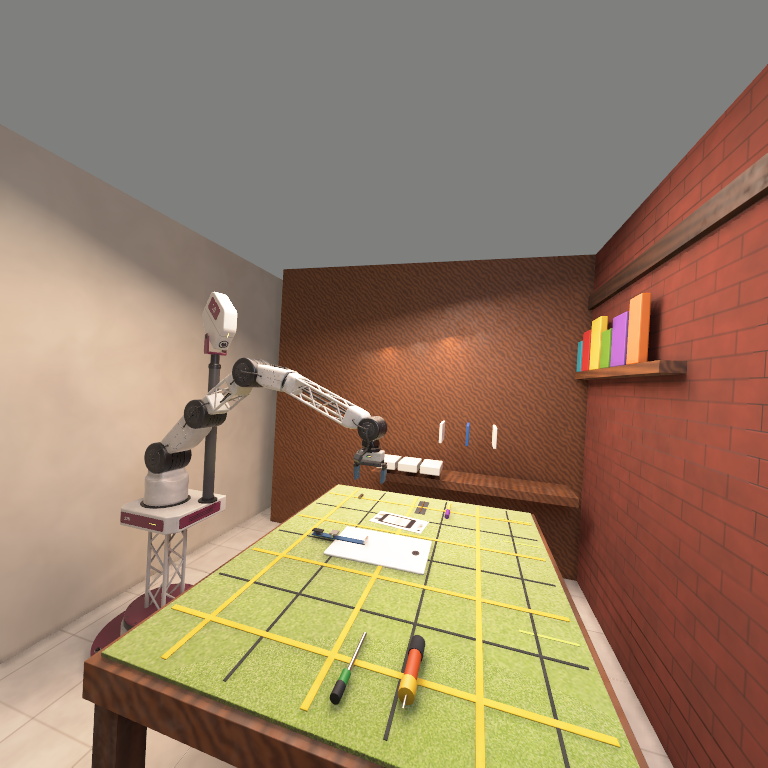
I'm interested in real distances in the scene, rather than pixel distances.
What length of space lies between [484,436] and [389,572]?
1652 millimetres

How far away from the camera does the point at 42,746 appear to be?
1.15m

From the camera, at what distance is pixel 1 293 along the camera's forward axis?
1397 millimetres

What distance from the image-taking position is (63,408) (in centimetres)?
162.9

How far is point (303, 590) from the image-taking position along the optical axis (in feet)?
3.14

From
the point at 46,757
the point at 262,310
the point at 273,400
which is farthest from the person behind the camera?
the point at 273,400

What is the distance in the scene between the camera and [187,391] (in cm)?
232.4

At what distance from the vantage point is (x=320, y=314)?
2913mm

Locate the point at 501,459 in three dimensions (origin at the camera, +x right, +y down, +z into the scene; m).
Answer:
(0.898, 0.577, 2.487)

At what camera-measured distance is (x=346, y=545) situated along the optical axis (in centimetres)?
121.1

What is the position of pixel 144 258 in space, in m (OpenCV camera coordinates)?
(-1.456, -0.763, 1.978)

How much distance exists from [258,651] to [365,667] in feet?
0.81

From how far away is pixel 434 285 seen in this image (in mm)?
2638

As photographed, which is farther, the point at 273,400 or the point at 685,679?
the point at 273,400

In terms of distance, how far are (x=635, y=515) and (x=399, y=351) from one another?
181.7 cm

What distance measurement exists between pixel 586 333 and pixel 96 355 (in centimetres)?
294.6

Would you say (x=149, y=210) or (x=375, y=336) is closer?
(x=149, y=210)

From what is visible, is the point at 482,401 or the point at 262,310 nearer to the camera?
the point at 482,401

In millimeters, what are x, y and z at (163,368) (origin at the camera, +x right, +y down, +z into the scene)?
(-1448, -102, 2137)

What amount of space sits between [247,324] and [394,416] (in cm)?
153.5

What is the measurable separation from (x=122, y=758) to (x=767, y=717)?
1.57m

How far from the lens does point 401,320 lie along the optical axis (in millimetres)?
2710

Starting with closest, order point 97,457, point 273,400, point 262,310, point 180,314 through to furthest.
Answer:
point 97,457 < point 180,314 < point 262,310 < point 273,400
